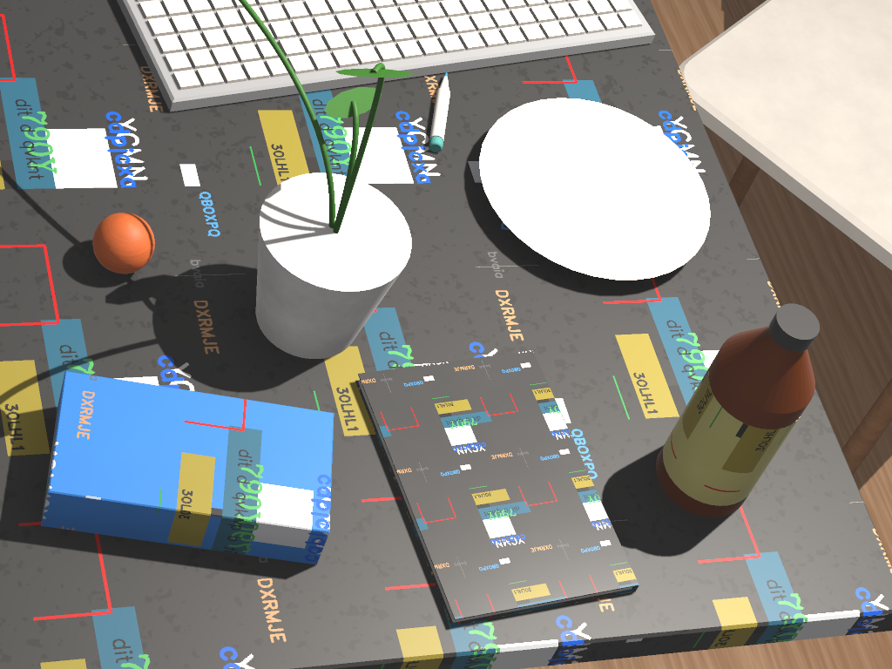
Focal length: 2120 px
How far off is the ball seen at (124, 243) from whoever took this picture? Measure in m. 1.45 m
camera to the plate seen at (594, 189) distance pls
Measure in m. 1.65 m
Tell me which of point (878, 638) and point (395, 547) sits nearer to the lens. Point (395, 547)
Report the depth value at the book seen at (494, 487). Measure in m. 1.44 m
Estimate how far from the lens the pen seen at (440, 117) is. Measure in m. 1.65 m
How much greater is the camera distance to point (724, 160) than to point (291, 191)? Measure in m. 1.55 m
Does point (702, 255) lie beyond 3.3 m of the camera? Nope
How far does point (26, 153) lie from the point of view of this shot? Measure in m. 1.53 m
